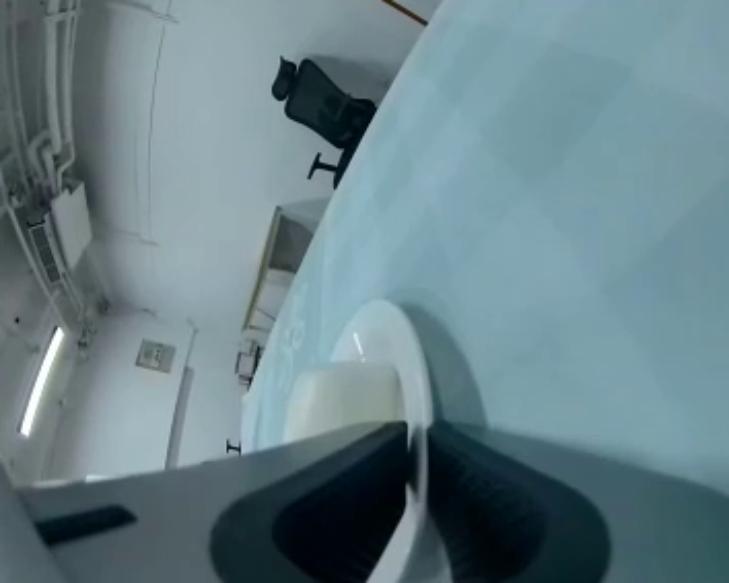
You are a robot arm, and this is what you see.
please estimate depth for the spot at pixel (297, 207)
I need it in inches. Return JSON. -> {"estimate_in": 116.4}
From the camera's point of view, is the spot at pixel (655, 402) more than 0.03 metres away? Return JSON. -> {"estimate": true}
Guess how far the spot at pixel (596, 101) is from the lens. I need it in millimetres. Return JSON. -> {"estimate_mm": 75}
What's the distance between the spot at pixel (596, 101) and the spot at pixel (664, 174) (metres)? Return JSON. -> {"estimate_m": 0.040}
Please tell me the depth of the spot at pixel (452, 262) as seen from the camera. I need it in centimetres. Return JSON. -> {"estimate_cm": 13.5}
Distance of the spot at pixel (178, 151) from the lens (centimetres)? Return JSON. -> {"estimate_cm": 246.4}
